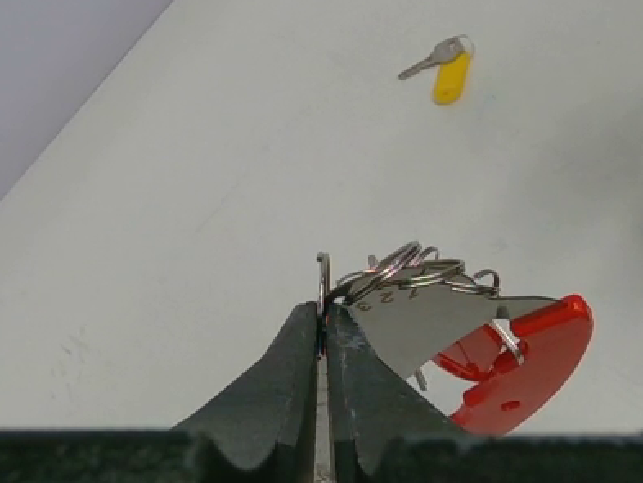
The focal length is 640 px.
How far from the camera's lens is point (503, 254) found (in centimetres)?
39.3

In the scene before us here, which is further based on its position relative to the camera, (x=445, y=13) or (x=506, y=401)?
(x=445, y=13)

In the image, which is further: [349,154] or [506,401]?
[349,154]

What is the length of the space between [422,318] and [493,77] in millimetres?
336

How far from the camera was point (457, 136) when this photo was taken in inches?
17.62

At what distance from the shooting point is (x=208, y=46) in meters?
0.621

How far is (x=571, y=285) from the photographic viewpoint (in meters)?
0.366

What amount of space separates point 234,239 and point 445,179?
167 mm

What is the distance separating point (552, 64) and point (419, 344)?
1.085 feet

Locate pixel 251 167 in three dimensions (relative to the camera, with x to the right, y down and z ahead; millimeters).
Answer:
(-57, -60, 523)

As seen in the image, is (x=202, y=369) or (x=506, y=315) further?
(x=202, y=369)

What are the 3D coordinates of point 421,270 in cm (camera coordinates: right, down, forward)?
(2.4, 0.7, 15.6)

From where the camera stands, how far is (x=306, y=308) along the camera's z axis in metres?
0.142

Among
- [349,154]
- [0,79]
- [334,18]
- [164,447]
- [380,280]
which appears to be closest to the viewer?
[164,447]

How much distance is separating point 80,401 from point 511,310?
0.411 m

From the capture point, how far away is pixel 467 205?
0.420 metres

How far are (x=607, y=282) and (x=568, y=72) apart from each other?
0.155 metres

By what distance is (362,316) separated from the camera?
0.516ft

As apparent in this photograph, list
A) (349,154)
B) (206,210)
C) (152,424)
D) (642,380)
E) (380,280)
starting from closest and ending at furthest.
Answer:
(380,280), (642,380), (152,424), (349,154), (206,210)

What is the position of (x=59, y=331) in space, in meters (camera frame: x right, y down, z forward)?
(-0.219, 0.075, 0.537)

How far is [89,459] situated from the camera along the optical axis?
0.109 ft

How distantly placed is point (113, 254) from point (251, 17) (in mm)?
259

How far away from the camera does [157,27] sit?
26.64 inches
